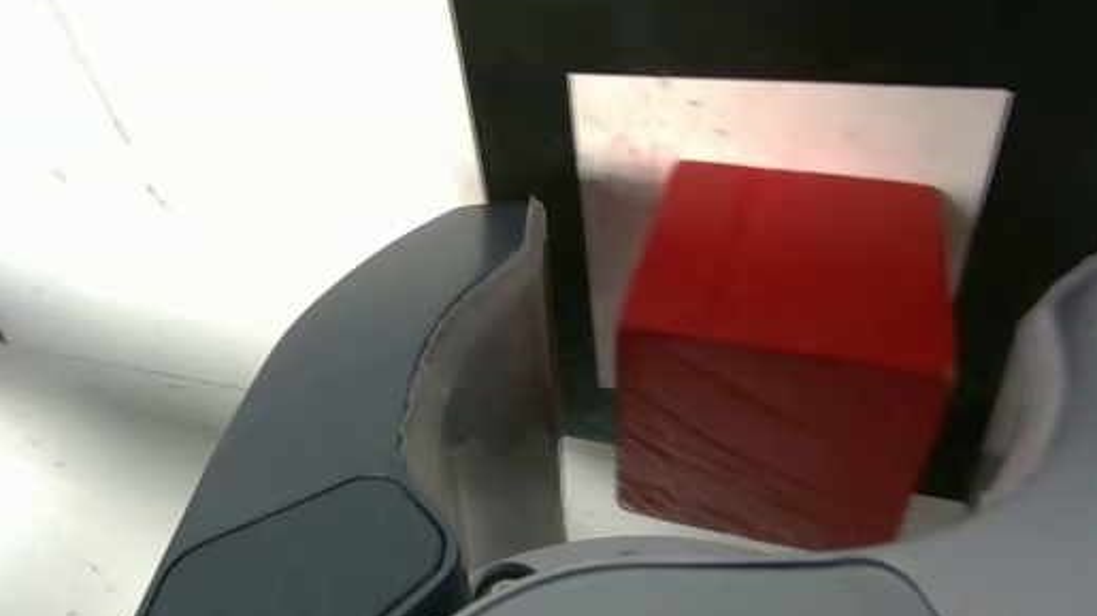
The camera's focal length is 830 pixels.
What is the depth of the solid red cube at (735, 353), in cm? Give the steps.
Real size ≈ 3.9 cm
Edge pixels: (619, 342), (950, 375)
Apparent size = √((950 − 619)² + (375 − 342)²) = 333 px
Depth = focal length × real size ÷ apparent size = 830 × 3.9 ÷ 333 = 9.7 cm
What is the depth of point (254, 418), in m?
0.08
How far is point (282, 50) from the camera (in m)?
0.14
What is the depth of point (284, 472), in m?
0.08
